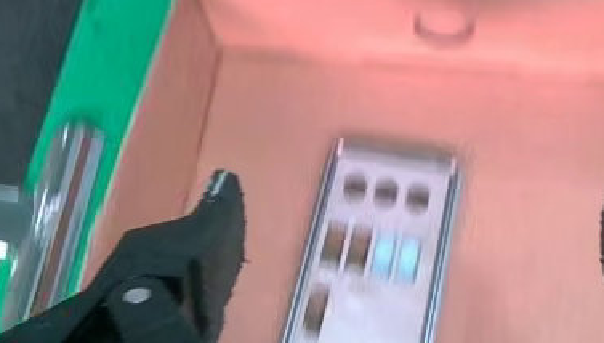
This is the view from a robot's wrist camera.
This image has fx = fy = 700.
Looking at this photo, what's the depth of the spot at [7, 39]?
Answer: roughly 44 cm
From this vantage point, how far off is the spot at [157, 287]?
Answer: roughly 12 cm
Could you estimate how far the spot at [28, 90] is from the camera?
Answer: roughly 43 cm
From this vantage point, how far off is the spot at [66, 324]?
Answer: roughly 11 cm
What's the z-distance of the spot at [96, 338] from the camera?
Answer: roughly 12 cm
